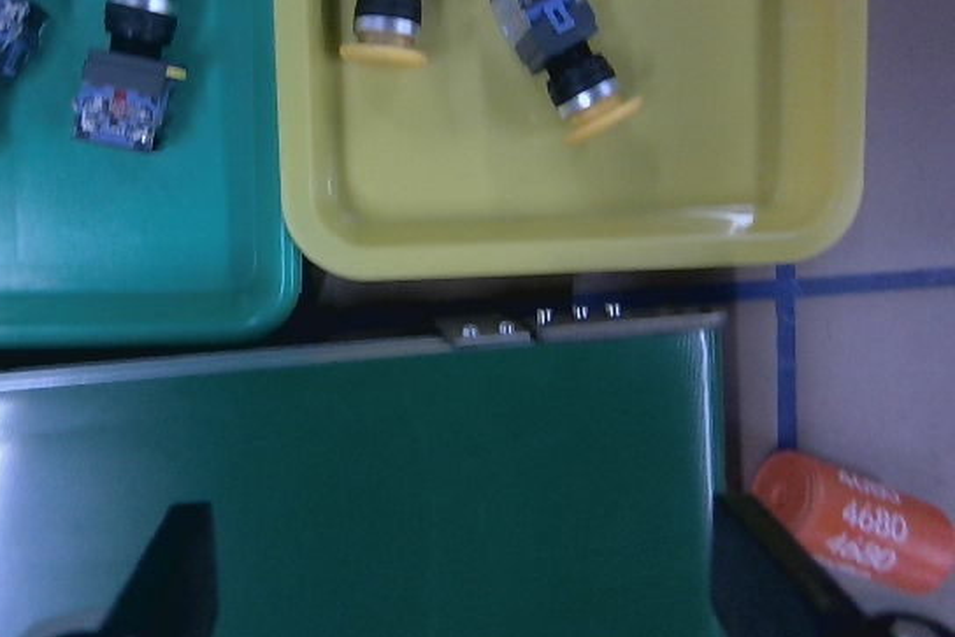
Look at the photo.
Q: Where do I need to move, side to side and up and down, to be pointing at the orange cylinder at pixel (862, 529), in mm? Answer in JSON. Count right and down as positive.
A: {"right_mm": 202, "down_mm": 107}
Q: How far forward of the tool tip is the orange cylinder at pixel (862, 529), along the tool axis, in mm? Answer in JSON.
A: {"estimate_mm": 205}
